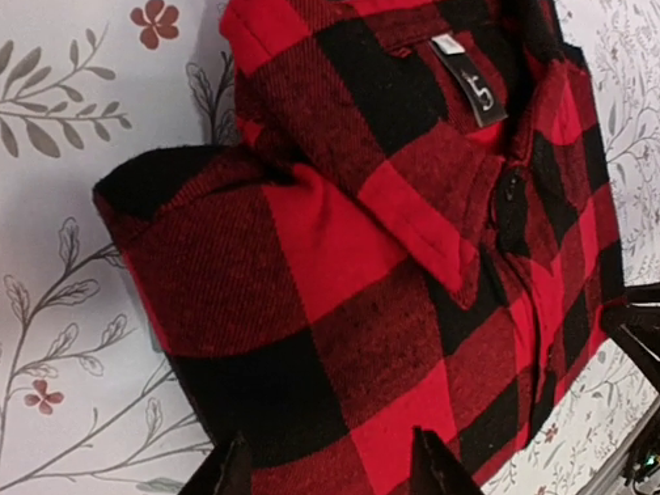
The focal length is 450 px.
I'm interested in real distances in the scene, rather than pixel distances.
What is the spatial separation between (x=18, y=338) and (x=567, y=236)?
233mm

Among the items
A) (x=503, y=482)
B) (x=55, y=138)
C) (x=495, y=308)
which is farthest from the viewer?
(x=503, y=482)

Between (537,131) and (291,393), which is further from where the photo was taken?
(537,131)

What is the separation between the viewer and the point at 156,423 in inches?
5.42

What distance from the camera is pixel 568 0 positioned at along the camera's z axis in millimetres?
246

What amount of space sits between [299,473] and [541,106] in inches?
7.03

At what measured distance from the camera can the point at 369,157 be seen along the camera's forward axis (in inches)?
4.86

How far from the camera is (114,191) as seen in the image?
0.114 metres

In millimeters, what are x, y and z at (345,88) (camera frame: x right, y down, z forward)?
(4, -44, 118)

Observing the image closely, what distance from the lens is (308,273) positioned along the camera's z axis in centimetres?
11.9

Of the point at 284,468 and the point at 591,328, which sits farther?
the point at 591,328

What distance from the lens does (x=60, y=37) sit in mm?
107

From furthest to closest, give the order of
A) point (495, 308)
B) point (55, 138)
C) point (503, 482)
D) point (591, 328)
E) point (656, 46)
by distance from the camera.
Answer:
point (656, 46) → point (503, 482) → point (591, 328) → point (495, 308) → point (55, 138)

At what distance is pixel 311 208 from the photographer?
12.0 centimetres

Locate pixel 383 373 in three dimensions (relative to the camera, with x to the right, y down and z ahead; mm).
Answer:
(16, 39, 133)

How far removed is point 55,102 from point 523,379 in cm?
20.4

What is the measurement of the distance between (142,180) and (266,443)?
0.268ft

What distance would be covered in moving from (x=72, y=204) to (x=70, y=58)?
4.4 centimetres

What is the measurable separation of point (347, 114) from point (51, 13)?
97 millimetres

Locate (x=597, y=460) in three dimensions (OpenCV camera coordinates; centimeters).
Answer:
(27.2, 22.1, 36.7)

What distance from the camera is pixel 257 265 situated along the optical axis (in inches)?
4.47

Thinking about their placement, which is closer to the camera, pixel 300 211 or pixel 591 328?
pixel 300 211

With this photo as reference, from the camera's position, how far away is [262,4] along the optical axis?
4.36 inches
